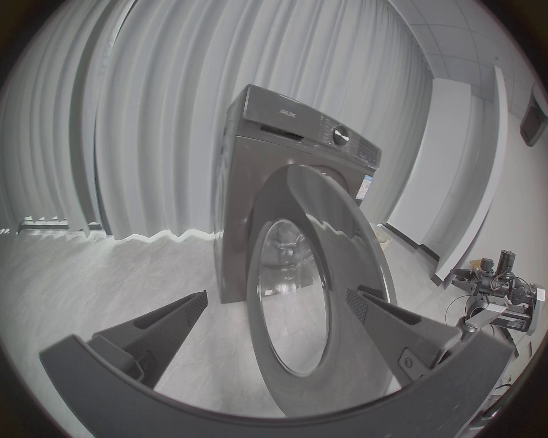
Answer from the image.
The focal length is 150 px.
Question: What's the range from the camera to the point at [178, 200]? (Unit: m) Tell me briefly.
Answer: Along the camera's viewing axis, the point at [178, 200] is 0.828 m out.

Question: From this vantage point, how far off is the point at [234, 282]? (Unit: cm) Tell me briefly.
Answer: In this image, the depth of the point at [234, 282] is roughly 56.4 cm.

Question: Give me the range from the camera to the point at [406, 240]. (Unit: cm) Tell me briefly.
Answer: Relative to the camera, the point at [406, 240] sits at a depth of 193.6 cm.

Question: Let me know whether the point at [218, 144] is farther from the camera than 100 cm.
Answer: no

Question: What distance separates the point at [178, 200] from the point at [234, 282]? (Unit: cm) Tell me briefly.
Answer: As the crow flies, the point at [178, 200] to the point at [234, 282] is 63.1 cm.

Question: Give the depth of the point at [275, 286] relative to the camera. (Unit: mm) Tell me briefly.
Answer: Measured from the camera, the point at [275, 286] is 715 mm away.

